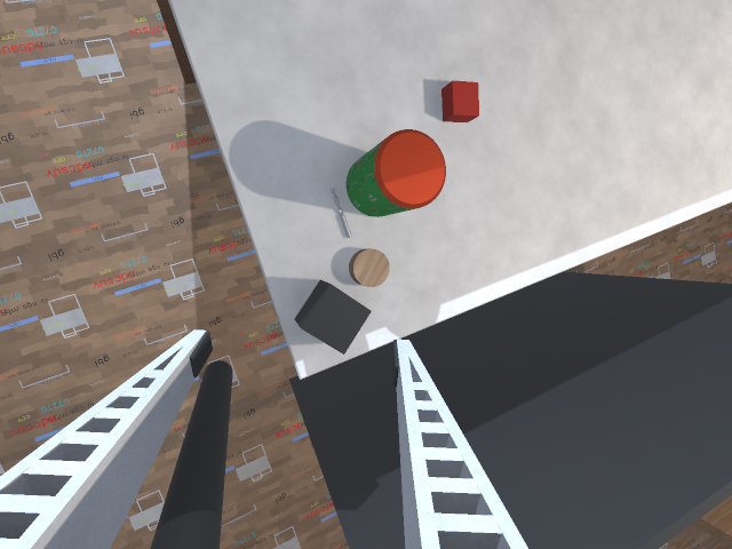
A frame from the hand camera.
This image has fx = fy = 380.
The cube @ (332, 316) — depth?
around 40.1 centimetres
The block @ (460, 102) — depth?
around 46.2 centimetres
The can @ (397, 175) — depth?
around 35.4 centimetres
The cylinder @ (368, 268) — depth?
around 44.6 centimetres
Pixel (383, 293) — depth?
around 47.6 centimetres
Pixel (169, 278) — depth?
around 122.0 centimetres
